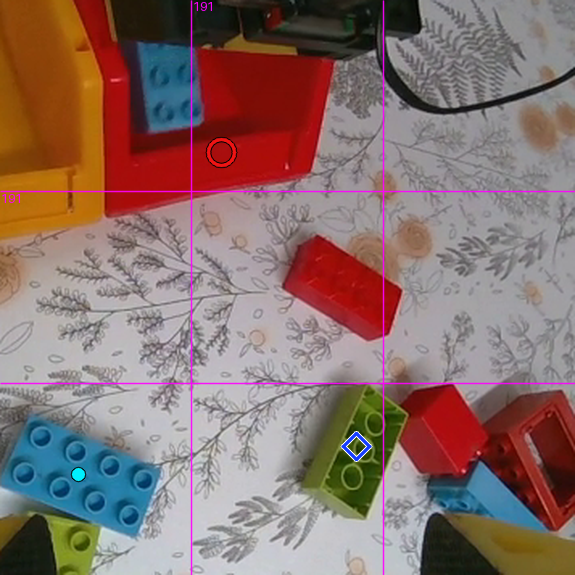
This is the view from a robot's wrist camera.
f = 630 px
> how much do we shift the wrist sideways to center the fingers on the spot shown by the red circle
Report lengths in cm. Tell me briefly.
Close to 0.5cm to the left.
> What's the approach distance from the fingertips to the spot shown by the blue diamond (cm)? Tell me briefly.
20.3cm more.
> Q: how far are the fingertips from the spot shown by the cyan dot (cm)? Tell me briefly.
18.8cm away.
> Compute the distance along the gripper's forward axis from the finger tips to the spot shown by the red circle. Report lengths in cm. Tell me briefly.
Approximately 24.1cm.
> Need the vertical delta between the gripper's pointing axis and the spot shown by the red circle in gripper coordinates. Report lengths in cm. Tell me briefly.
Looks like 1.0cm up.
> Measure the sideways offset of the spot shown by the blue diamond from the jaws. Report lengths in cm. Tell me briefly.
Around 6.7cm to the right.
